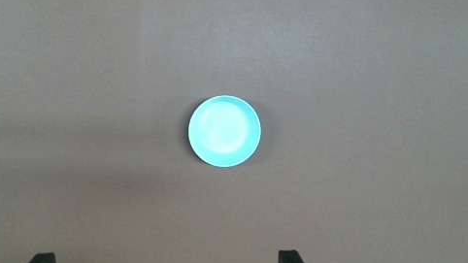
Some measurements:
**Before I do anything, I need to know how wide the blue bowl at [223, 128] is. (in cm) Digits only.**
12.3

